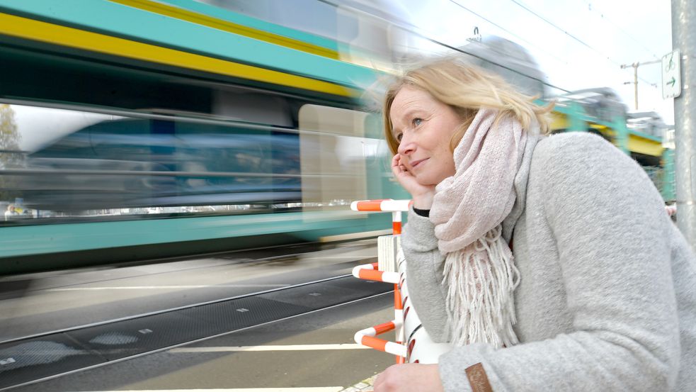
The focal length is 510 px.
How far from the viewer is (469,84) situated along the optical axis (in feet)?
3.70

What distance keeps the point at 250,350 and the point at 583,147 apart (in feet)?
11.1

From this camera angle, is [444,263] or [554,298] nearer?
[554,298]

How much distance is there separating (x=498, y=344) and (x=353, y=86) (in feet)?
13.7

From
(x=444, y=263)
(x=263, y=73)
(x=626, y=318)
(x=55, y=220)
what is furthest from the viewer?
(x=263, y=73)

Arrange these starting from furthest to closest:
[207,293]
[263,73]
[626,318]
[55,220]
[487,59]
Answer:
[487,59] → [207,293] → [263,73] → [55,220] → [626,318]

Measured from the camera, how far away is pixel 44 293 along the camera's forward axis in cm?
436

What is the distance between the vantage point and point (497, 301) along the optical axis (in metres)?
1.00

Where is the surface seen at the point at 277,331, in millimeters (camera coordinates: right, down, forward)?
(-593, 1134, 4242)

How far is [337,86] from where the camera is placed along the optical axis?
15.8 feet

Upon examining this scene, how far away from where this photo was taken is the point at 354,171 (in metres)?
5.02

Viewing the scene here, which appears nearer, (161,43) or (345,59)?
(161,43)

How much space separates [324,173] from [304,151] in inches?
11.3

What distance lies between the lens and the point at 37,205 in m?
3.09

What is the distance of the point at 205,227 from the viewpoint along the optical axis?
3.85 m

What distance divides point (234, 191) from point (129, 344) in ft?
4.60

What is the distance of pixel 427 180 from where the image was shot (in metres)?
1.22

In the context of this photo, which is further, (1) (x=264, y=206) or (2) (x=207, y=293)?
(2) (x=207, y=293)

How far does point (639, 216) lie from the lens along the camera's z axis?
2.56 ft

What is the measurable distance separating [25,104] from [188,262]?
5.54 ft

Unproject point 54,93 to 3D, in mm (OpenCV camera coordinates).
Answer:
(-1910, -667, 3289)

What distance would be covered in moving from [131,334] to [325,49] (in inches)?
117

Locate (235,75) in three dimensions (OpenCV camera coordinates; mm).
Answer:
(-889, -951, 3998)
